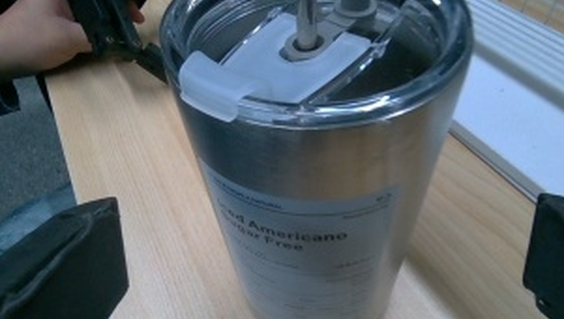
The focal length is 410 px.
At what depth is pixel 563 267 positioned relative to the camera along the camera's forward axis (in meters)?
0.074

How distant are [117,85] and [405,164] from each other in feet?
1.032

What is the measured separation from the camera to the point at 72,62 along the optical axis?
39.2cm

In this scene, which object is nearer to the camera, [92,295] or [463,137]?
[92,295]

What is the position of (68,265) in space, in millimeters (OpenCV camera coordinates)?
(-35, 17, 66)

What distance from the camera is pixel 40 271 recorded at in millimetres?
61

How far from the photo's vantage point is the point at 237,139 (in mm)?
104

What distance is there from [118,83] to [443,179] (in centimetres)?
28.2

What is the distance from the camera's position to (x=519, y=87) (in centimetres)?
30.9

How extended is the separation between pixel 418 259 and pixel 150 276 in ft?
0.524

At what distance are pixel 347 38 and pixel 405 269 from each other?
156 mm

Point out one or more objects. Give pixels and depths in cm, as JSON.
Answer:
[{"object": "tumbler", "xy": [317, 151], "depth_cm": 10.1}]

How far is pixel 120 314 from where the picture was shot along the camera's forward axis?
226mm

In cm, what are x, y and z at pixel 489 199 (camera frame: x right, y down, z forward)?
(13.5, 2.6, 26.1)

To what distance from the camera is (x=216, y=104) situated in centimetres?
10.2

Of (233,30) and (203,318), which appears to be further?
(203,318)

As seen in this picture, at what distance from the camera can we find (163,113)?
1.102ft

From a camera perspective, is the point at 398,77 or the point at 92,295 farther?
the point at 398,77
